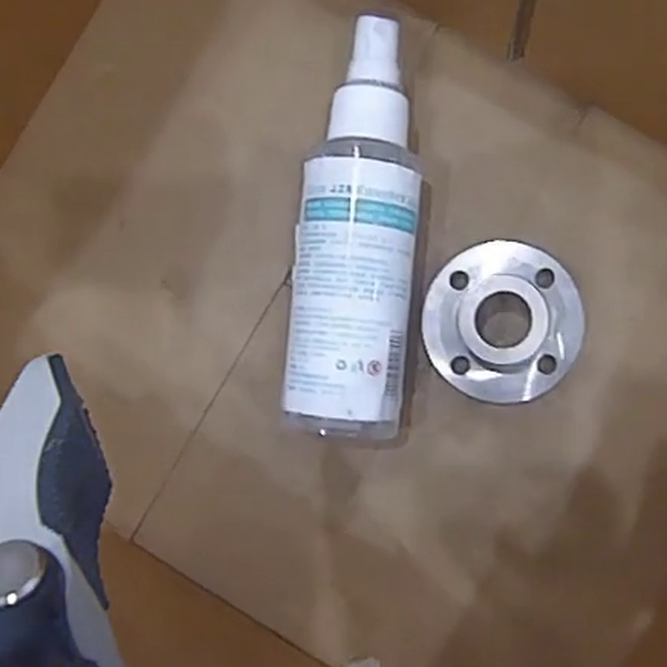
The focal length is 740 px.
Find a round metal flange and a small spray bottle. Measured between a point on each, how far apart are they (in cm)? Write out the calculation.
Round metal flange: at (502, 322), depth ~ 25.9 cm
Small spray bottle: at (358, 256), depth ~ 22.9 cm
Difference across the image ~ 5.2 cm
Depth difference = 25.9 - 22.9 = 3.0 cm
Distance = sqrt(difference across the image**2 + depth difference**2) = sqrt(5.2**2 + 3.0**2) = 6.0 cm
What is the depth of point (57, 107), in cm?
26.8
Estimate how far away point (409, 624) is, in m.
0.26
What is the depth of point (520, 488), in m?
0.26
